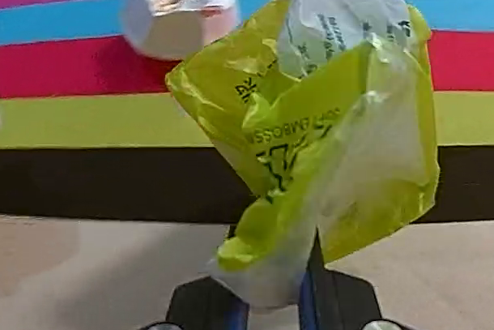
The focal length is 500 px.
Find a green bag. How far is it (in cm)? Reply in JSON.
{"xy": [317, 102], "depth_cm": 10.1}
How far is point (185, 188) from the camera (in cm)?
20.8
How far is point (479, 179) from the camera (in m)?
0.206
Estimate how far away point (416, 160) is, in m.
0.112
